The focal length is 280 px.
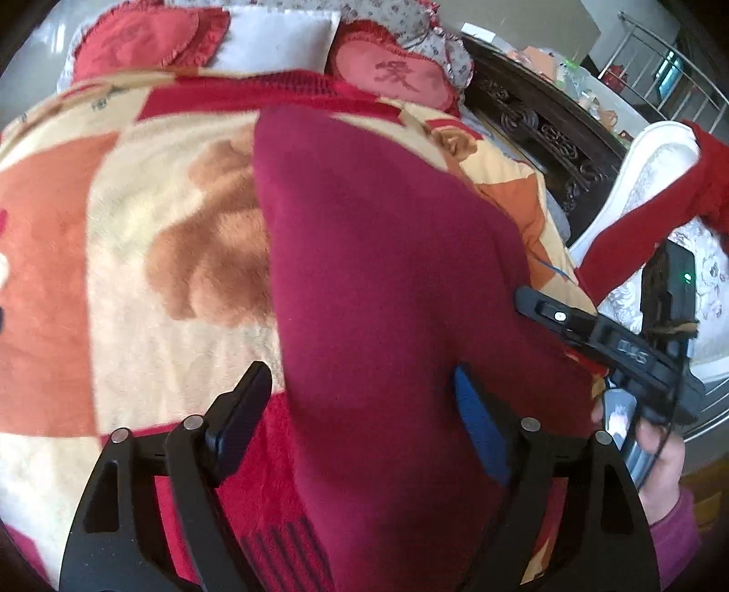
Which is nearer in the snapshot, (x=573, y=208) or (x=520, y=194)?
(x=520, y=194)

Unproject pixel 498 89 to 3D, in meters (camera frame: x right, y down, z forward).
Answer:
(0.547, -0.841, 0.785)

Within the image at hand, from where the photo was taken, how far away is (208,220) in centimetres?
14.4

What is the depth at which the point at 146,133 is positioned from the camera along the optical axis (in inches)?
5.82

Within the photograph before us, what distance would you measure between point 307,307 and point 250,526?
0.115 meters

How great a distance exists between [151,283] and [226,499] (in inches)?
4.87

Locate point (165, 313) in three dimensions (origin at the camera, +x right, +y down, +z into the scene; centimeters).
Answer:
(-10.8, 0.7, 12.9)

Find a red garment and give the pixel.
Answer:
(646, 218)

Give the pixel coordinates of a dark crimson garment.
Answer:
(387, 254)

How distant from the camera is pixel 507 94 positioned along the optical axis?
76.2 centimetres

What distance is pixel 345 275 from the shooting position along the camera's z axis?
106mm

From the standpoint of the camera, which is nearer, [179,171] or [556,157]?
[179,171]

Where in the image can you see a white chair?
[656, 159]

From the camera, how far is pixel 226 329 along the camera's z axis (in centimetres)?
13.8

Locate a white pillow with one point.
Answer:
[273,41]

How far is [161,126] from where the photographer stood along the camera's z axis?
15.6 cm

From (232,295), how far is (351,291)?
3.03 inches

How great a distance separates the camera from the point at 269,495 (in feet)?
0.363

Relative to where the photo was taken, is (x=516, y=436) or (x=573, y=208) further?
(x=573, y=208)

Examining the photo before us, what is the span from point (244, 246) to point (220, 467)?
12.1 cm

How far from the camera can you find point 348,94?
0.309m
